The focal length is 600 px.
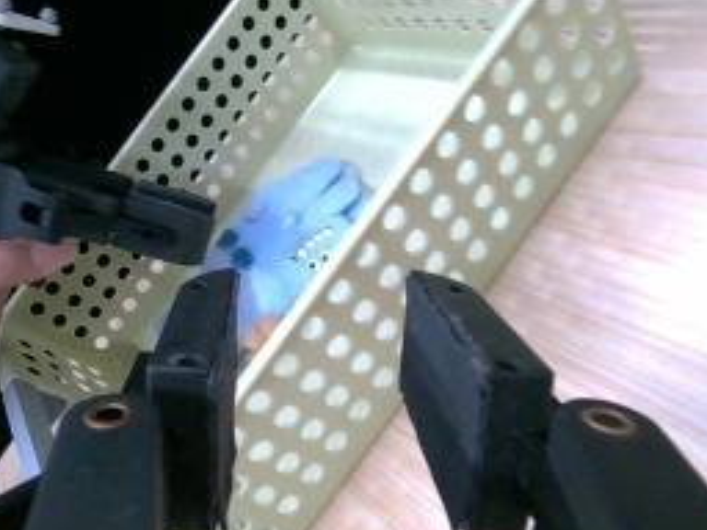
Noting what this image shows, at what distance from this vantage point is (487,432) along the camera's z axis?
0.077m

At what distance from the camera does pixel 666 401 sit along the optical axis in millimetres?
198

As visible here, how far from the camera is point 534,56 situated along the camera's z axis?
215 mm

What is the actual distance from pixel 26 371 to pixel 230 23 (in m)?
0.225

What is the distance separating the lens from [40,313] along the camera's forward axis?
1.091 feet

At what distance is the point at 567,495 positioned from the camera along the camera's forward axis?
6.5 cm

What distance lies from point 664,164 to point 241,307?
0.618 feet

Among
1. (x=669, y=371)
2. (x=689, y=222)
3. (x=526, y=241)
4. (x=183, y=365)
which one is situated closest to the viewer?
(x=183, y=365)

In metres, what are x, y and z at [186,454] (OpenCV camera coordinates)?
(-0.021, 0.023, 0.072)

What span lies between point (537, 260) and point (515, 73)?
7.4cm

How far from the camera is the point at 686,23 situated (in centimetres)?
26.7

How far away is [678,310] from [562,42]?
98mm

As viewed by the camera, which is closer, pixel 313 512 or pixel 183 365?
pixel 183 365

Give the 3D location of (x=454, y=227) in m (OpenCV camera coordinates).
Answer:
(0.035, -0.013, 0.226)

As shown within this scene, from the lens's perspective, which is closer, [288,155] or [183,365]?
[183,365]

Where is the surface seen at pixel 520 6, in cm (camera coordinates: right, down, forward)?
(5.1, -8.0, 19.7)

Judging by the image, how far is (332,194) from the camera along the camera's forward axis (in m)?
0.316

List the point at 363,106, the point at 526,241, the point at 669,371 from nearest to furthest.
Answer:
the point at 669,371 < the point at 526,241 < the point at 363,106

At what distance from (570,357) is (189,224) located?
16.0 cm

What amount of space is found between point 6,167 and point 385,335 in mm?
160

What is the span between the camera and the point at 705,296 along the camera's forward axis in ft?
0.681

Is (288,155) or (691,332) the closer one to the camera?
(691,332)

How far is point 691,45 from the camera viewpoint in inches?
10.22
